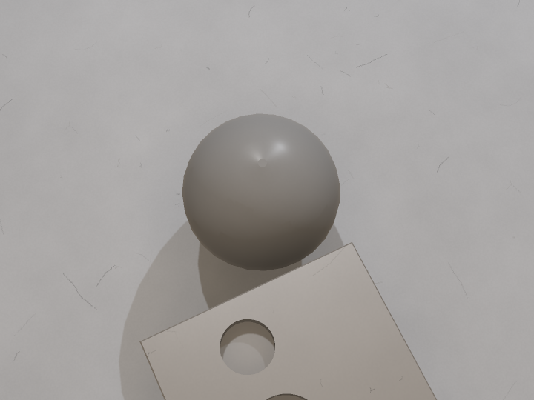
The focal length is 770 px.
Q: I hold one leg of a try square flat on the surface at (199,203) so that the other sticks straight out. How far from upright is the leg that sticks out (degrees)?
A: 56°.
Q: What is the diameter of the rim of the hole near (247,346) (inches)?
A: 0.8 inches.
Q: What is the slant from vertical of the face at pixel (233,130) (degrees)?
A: 53°.
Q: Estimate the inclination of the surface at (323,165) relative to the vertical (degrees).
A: 40°.
